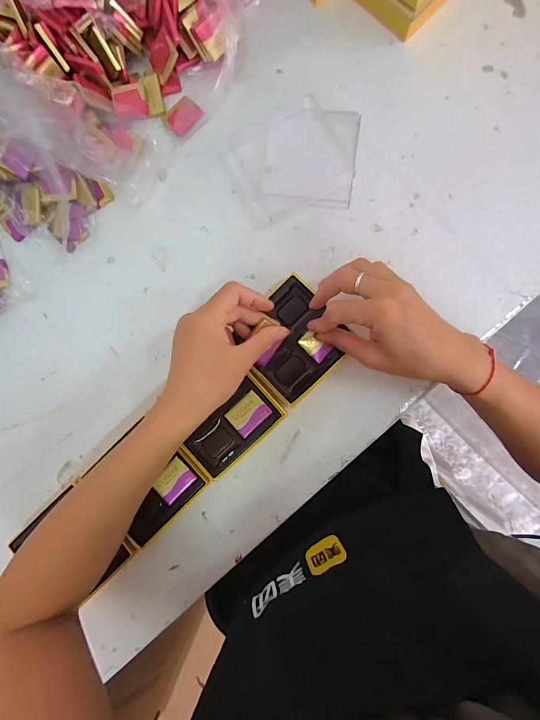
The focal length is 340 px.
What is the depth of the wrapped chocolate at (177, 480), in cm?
33.5
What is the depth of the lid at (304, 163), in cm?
36.2
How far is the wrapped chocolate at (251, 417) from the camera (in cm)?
33.5
